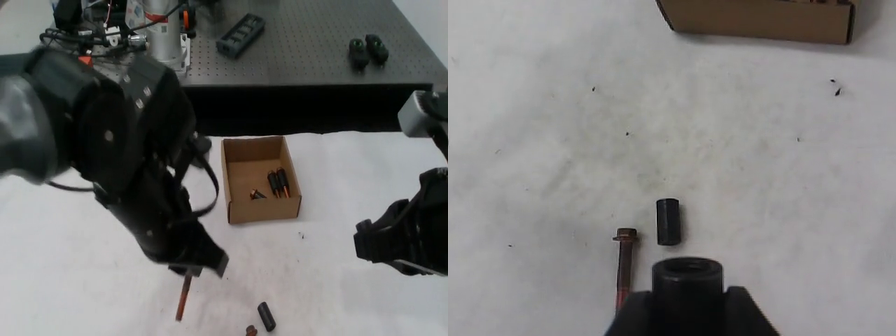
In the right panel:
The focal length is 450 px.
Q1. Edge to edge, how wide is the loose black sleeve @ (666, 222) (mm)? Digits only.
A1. 19

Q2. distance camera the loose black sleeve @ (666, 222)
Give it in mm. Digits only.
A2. 350

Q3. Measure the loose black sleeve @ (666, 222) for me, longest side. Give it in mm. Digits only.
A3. 36

